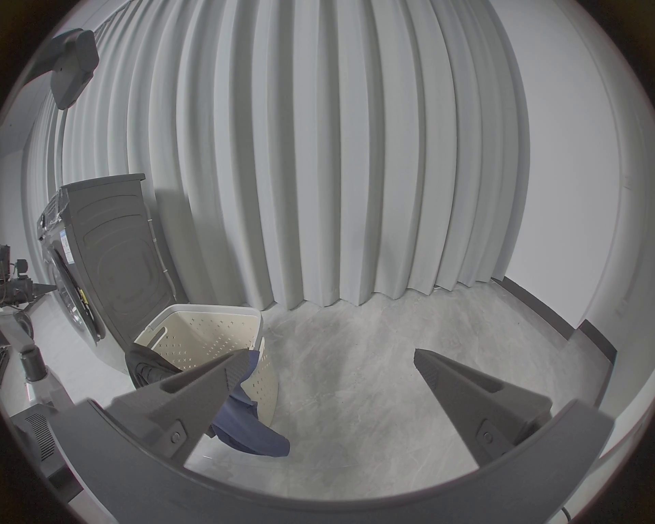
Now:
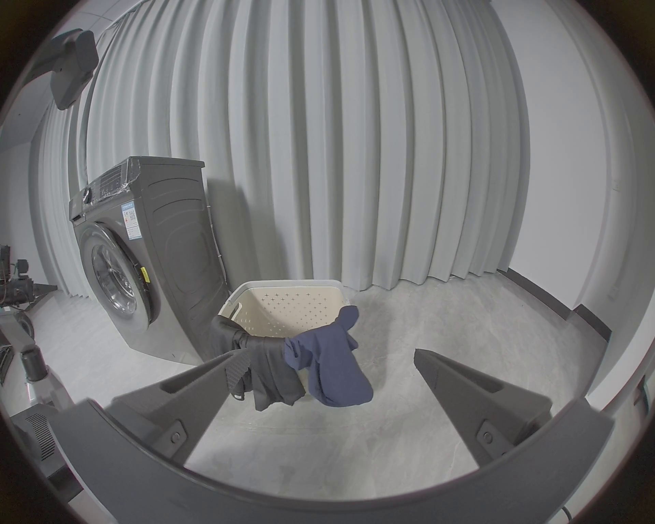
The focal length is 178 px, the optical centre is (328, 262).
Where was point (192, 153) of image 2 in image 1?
[144, 162]
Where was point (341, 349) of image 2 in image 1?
[224, 405]
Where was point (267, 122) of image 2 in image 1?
[212, 123]
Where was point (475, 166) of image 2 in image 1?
[462, 158]
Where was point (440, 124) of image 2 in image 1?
[414, 107]
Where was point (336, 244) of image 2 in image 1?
[291, 255]
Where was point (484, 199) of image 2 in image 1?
[474, 197]
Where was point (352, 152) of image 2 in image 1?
[303, 147]
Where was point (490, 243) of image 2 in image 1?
[482, 249]
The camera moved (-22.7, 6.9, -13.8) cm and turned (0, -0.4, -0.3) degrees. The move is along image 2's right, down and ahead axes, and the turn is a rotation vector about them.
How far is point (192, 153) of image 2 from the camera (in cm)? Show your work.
Same point in image 1: (144, 162)
Lens distortion: too large to triangulate
Depth ≈ 74.6 cm
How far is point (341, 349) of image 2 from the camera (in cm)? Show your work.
Same point in image 1: (224, 405)
Lens distortion: too large to triangulate
Depth ≈ 39.0 cm
